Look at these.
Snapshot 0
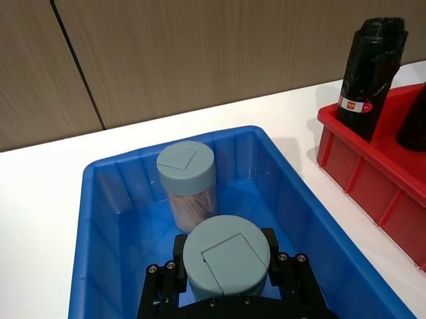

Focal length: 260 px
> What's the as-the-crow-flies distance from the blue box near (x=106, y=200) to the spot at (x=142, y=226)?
44mm
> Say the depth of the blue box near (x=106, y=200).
244mm
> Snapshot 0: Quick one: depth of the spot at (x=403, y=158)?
320mm
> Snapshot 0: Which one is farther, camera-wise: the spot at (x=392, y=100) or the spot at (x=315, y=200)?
The spot at (x=392, y=100)
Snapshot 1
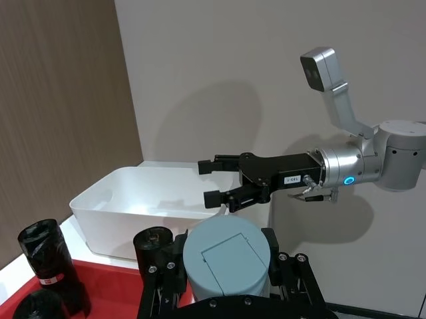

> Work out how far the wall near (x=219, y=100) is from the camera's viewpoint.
841mm
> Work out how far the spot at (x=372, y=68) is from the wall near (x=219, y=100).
437mm
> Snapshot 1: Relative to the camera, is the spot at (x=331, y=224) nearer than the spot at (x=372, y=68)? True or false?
False
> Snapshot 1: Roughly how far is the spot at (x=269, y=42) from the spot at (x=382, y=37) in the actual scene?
289mm
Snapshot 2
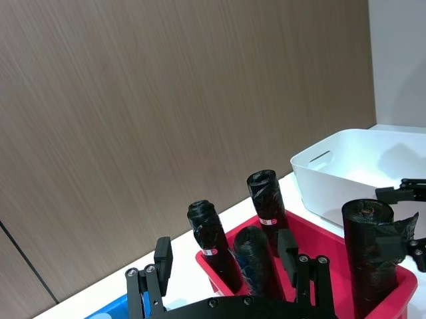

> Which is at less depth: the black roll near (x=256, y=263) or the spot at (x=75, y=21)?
The black roll near (x=256, y=263)
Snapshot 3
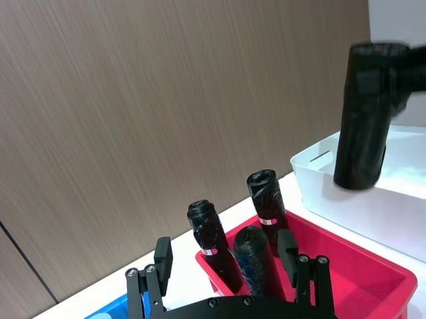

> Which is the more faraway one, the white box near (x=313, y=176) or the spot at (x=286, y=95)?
The spot at (x=286, y=95)
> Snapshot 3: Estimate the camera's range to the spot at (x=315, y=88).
714mm
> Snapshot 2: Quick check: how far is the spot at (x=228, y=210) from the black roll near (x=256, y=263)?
388mm
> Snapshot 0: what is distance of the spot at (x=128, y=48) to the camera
358mm
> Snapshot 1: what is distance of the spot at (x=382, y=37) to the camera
674mm
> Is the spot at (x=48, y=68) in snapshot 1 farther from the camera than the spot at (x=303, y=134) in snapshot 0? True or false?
True
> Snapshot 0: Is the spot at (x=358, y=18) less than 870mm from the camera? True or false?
True
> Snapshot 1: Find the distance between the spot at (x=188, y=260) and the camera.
153mm
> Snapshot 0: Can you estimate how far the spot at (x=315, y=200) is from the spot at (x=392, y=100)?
207mm
